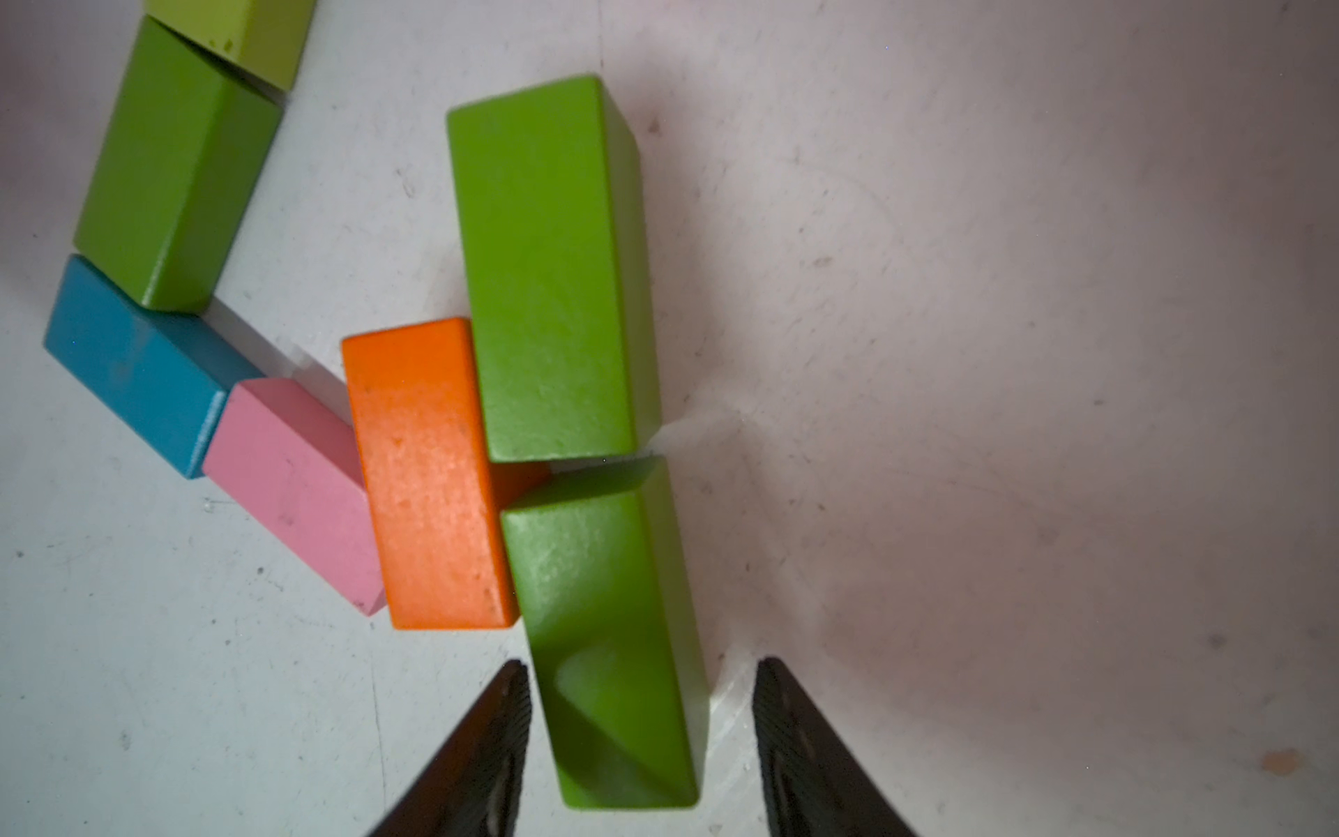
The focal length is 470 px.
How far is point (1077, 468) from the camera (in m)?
0.096
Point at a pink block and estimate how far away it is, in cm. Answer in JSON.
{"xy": [281, 457], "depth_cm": 12.1}
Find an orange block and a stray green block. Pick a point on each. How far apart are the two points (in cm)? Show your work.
Orange block: pixel (439, 492), depth ≈ 9.6 cm
Stray green block: pixel (192, 126), depth ≈ 11.3 cm
Difference across the image ≈ 10.5 cm
Depth difference = 11.3 - 9.6 = 1.7 cm
Straight-line distance = √(difference across the image² + depth difference²) = √(10.5² + 1.7²) = 10.6 cm
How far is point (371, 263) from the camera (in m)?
0.123
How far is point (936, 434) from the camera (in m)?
0.100
